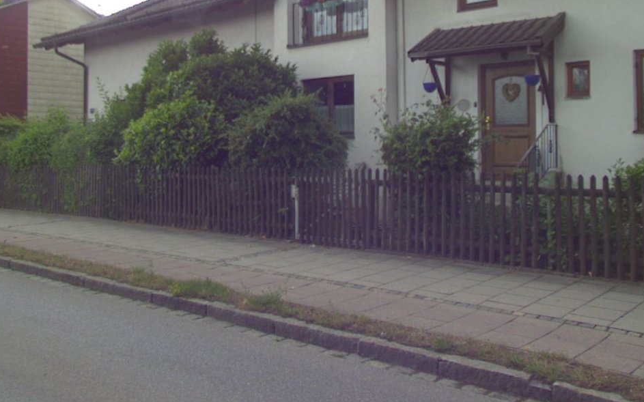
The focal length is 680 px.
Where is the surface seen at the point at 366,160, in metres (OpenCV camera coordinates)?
(0.87, -0.81, 13.64)

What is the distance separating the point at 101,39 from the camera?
66.9 feet

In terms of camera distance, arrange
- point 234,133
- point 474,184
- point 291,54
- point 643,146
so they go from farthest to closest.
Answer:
point 291,54
point 234,133
point 643,146
point 474,184

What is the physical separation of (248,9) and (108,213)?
6.33 m

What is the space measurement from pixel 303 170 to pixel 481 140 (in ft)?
9.23

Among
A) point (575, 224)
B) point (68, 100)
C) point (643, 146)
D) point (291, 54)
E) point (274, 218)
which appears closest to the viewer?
point (575, 224)

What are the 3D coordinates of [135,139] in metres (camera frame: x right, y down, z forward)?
(-3.29, -1.05, 11.78)

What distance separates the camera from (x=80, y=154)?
42.7 ft

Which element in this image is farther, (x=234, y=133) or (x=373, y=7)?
(x=373, y=7)

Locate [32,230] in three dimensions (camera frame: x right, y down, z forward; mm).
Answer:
(-4918, 493, 11386)

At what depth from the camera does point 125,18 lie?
63.4 feet

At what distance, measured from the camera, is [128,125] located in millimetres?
13593

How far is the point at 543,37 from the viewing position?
1074cm

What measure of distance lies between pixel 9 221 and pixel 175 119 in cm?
427

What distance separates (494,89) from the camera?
12.4m

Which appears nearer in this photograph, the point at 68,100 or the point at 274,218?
the point at 274,218

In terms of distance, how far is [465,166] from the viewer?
8.24 metres

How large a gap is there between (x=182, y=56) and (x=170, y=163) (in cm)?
334

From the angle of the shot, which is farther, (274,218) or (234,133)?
(234,133)

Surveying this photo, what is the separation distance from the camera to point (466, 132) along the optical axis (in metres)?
8.36

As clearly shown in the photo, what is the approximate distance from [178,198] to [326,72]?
464 centimetres

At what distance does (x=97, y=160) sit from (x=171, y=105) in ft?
8.24

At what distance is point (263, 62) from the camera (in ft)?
44.7
